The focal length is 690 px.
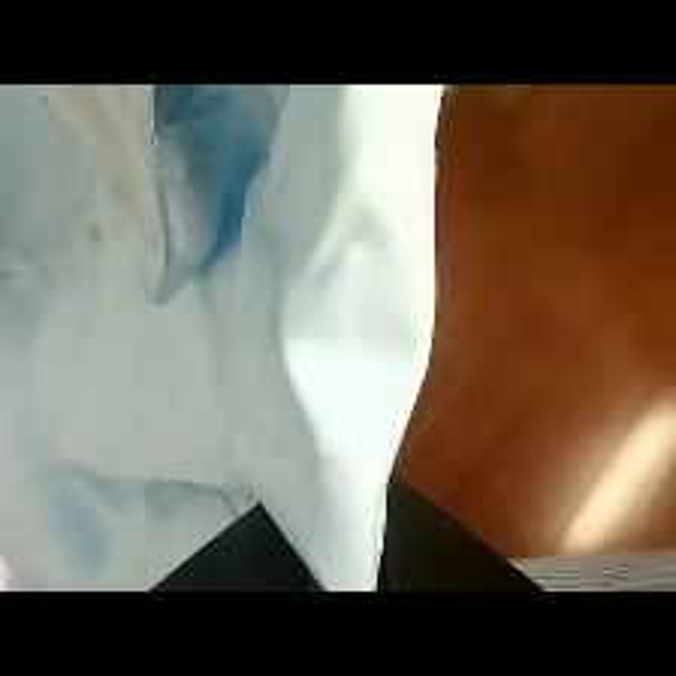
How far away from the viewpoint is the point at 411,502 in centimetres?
14.9

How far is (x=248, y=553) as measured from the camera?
0.382 feet

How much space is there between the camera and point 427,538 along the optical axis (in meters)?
0.130

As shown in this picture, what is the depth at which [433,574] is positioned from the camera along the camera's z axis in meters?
0.117

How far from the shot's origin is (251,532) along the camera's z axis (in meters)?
0.126

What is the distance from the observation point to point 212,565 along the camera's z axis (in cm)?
11.3

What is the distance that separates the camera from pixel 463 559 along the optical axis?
118mm
